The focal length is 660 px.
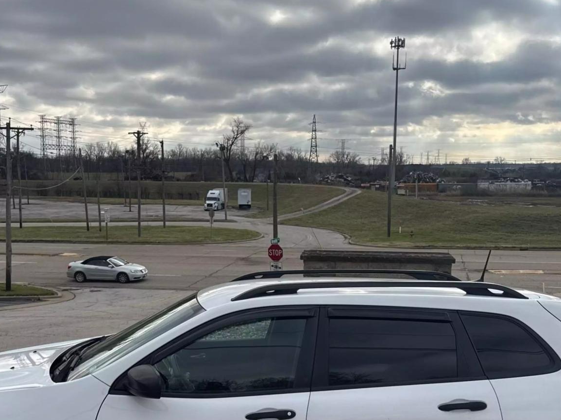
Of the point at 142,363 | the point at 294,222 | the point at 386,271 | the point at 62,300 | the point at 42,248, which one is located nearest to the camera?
the point at 142,363

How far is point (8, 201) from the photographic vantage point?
2788 centimetres

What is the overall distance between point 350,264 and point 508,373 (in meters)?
16.7

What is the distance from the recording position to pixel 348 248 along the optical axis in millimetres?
42954

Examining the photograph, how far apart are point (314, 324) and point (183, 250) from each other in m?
39.2

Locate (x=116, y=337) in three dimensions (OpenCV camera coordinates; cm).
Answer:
(-109, 85, 432)

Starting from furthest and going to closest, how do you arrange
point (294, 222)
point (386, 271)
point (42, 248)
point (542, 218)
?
point (294, 222), point (542, 218), point (42, 248), point (386, 271)

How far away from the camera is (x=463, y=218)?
57.0m

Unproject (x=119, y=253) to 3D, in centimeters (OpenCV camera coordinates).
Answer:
(-1002, 273, 4073)

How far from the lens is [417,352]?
3.58 m

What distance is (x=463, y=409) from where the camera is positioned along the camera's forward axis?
3.39 metres

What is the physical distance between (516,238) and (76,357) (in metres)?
46.6

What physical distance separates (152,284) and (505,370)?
26598 mm

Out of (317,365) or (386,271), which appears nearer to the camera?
(317,365)

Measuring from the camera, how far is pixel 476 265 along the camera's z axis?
32.5 m

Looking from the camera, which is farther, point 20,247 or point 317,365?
point 20,247

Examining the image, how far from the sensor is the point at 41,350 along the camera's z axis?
4517mm

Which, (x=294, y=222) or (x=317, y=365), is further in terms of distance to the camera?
(x=294, y=222)

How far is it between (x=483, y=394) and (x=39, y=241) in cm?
4789

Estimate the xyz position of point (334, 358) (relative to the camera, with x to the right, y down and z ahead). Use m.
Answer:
(0.29, 0.80, 3.51)

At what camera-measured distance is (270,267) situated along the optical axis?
32.8m

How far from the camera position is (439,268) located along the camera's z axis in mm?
17916

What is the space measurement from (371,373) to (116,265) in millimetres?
27942
